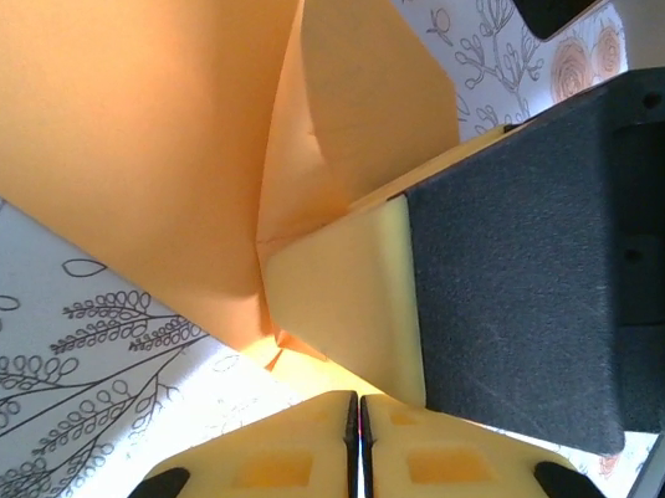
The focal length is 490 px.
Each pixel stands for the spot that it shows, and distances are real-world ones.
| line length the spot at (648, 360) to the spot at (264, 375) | 8.0 centimeters |
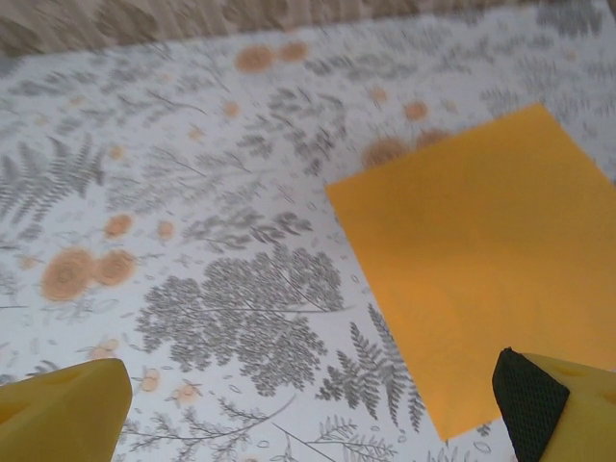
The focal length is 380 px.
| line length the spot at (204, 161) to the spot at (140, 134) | 8.0 centimeters |
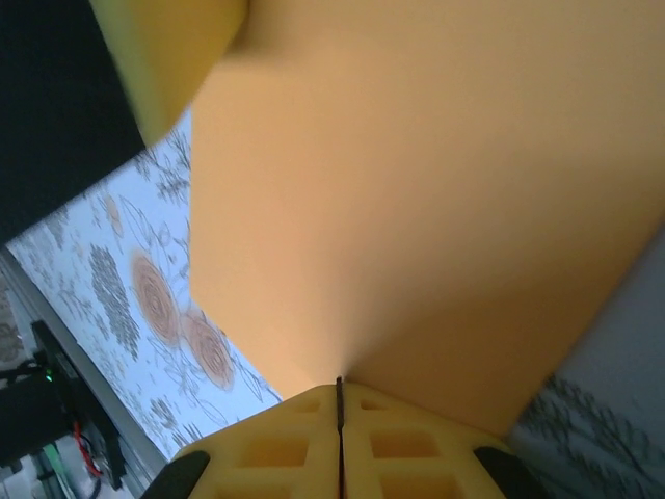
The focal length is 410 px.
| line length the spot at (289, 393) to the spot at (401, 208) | 6.7 centimeters |
